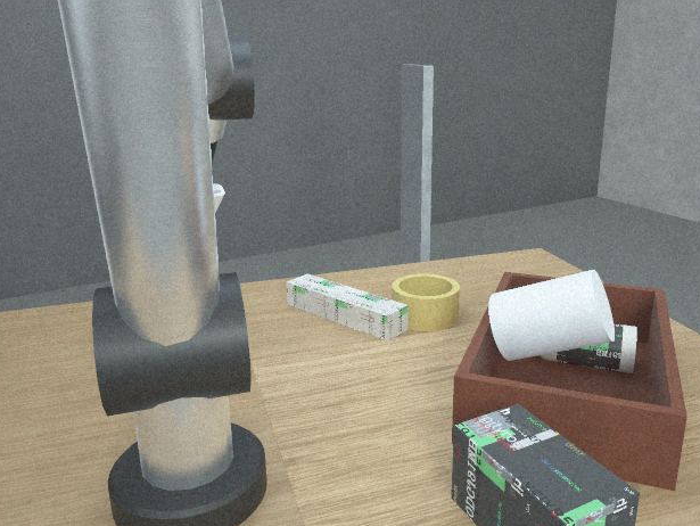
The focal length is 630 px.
Query: I need to know: is the box near column 543, row 499 nearer the camera than the mug near column 551, row 317 is?
a. Yes b. No
Result: a
Query: camera to the surface at column 166, row 330 distance pls
a. 95.9 centimetres b. 31.9 centimetres c. 46.1 centimetres d. 66.5 centimetres
Result: c
Query: The surface at column 49, row 50 and the surface at column 556, row 282: which of them is farther from the lens?
a. the surface at column 49, row 50 b. the surface at column 556, row 282
Result: a
